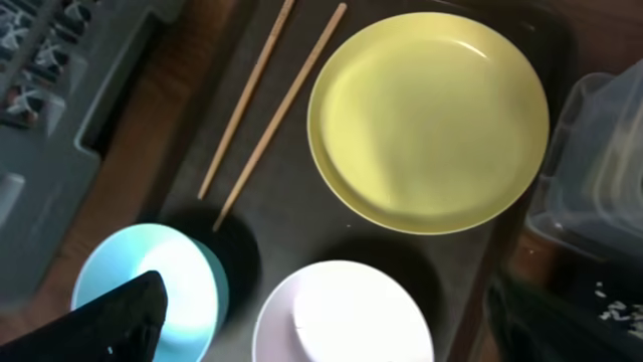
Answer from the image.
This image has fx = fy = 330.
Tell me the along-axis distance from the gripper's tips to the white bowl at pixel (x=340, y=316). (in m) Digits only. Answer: 0.116
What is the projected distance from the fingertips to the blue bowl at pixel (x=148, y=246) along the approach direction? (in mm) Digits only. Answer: 154
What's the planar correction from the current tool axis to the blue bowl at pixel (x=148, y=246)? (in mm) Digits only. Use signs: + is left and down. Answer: (+146, +95)
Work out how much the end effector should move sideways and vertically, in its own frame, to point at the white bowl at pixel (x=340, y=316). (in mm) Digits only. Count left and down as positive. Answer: (-16, +132)
